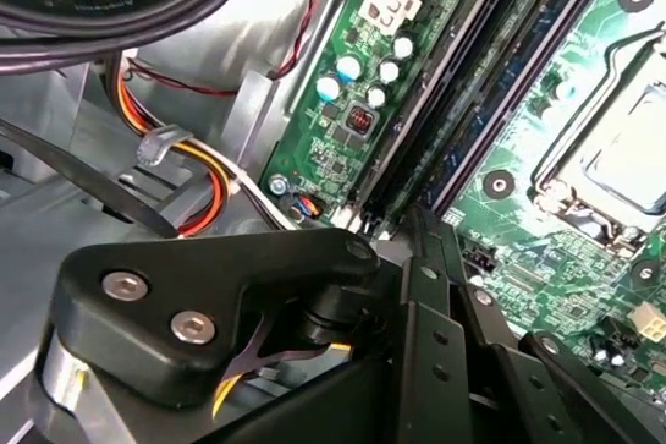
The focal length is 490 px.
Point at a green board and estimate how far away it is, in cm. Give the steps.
Pixel: (320, 164)
Endpoints: (318, 61), (401, 104)
Apparent size = √((401 − 318)² + (104 − 61)²) = 93 px
True size ≈ 3.2 cm
Depth = focal length × true size ÷ apparent size = 490 × 3.2 ÷ 93 = 16.9 cm
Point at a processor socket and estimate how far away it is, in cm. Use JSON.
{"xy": [656, 124], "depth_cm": 16.9}
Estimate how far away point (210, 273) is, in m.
0.09
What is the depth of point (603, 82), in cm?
16.6
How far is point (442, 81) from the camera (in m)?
0.16
